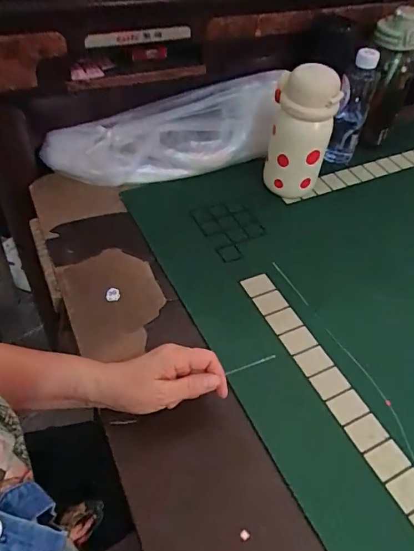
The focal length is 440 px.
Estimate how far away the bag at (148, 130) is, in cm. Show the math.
Edges: (48, 167), (276, 105)
Real size ≈ 36.5 cm
Size in the image = sqrt((276 - 48)^2 + (167 - 105)^2) = 236 px
Depth = focal length * real size / size in the image = 440 * 36.5 / 236 = 68.1 cm
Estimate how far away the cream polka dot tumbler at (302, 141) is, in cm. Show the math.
Edges: (321, 63), (282, 199)
Real size ≈ 21.0 cm
Size in the image = sqrt((321 - 282)^2 + (199 - 63)^2) = 141 px
Depth = focal length * real size / size in the image = 440 * 21.0 / 141 = 65.5 cm
